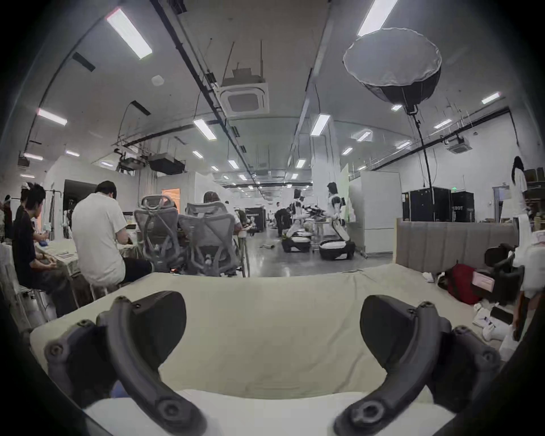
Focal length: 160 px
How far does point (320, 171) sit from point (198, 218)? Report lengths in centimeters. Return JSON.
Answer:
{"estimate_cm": 562.3}
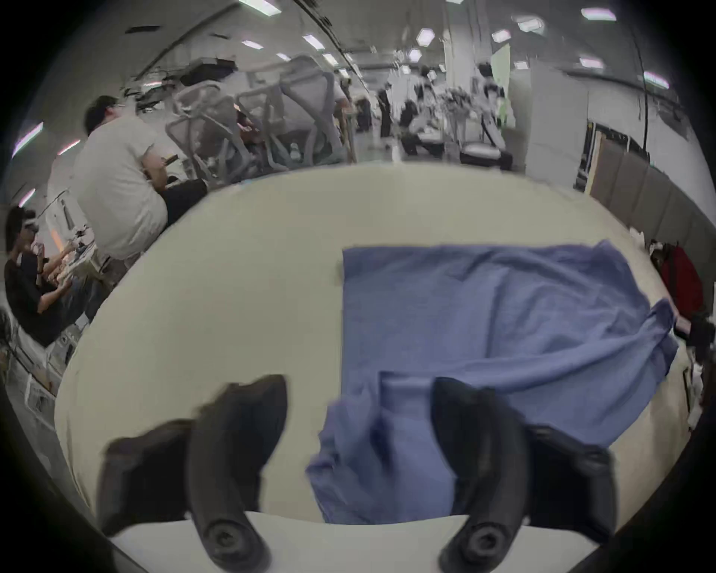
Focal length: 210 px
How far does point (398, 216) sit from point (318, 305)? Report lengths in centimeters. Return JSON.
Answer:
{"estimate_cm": 25.9}
